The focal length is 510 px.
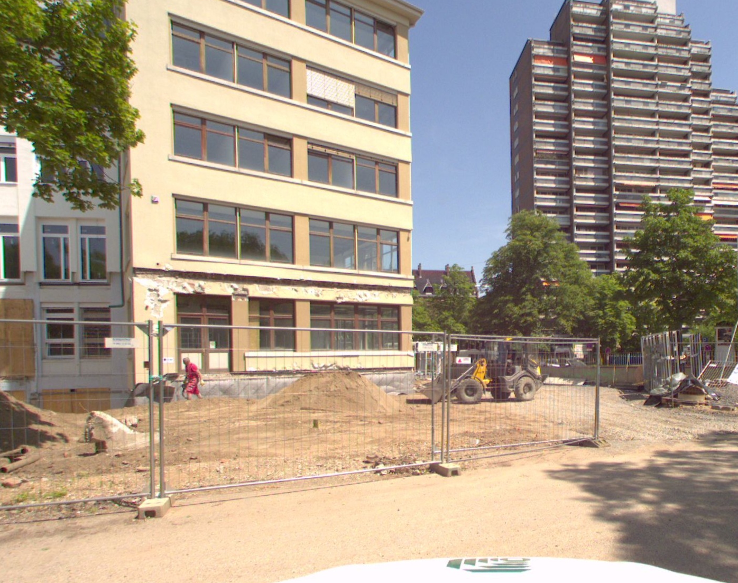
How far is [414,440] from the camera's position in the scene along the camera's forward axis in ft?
32.0

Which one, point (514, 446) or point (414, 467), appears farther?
point (514, 446)

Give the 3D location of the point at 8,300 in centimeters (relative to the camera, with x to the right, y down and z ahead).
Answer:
(-1703, 75, 2980)

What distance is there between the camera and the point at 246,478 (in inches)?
274

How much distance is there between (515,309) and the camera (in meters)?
36.1

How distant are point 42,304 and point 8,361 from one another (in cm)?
313

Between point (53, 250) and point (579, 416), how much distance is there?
114ft

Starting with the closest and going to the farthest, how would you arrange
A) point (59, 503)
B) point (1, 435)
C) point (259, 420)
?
point (59, 503) < point (1, 435) < point (259, 420)

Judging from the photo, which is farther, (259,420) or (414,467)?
(259,420)

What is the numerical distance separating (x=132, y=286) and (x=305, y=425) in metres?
13.8

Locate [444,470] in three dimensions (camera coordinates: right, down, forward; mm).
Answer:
(1066, 2463, 6878)

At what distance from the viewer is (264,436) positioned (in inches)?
450

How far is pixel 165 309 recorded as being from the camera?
2433 centimetres

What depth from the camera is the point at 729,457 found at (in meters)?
6.74

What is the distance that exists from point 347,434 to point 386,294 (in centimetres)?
1817

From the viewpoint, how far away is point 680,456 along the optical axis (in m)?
7.09

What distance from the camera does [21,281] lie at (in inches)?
1175

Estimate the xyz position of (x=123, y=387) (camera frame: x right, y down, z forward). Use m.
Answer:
(-11.98, 4.99, 28.95)

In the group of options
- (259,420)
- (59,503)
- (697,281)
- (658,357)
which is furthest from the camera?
(697,281)

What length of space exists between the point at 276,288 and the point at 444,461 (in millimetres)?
20106

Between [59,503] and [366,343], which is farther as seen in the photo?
[366,343]

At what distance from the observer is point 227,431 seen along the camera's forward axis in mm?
12200

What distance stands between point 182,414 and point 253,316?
9.35 m
